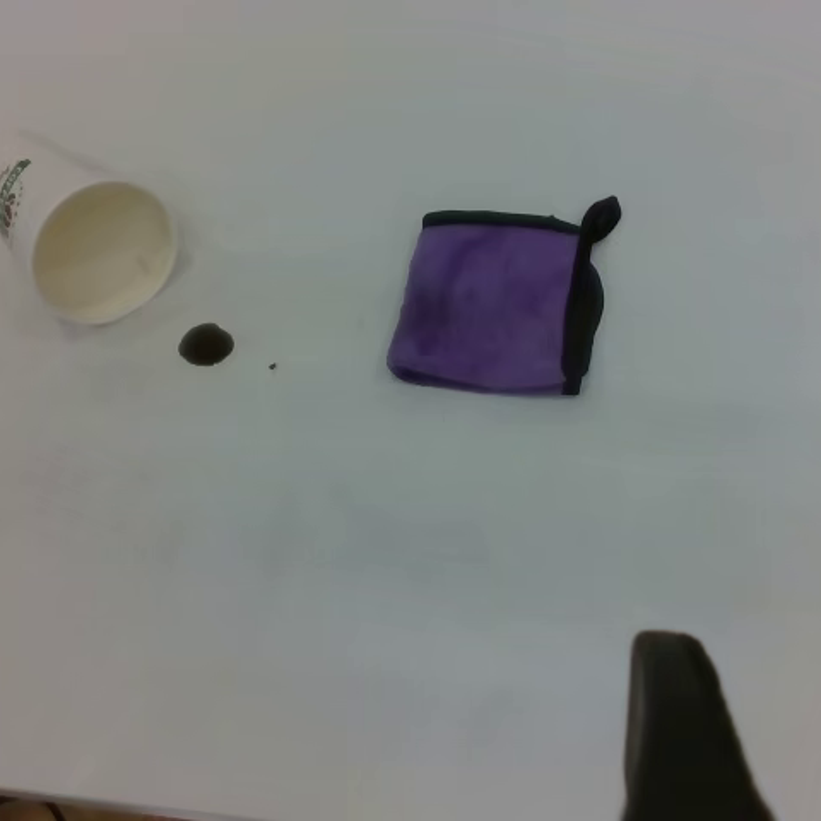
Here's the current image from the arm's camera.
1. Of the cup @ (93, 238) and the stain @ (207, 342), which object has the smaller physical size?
The stain
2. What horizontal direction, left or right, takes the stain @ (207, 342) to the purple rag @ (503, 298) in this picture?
Right
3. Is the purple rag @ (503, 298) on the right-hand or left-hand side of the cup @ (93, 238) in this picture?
Right
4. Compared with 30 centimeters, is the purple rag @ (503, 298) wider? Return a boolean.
False
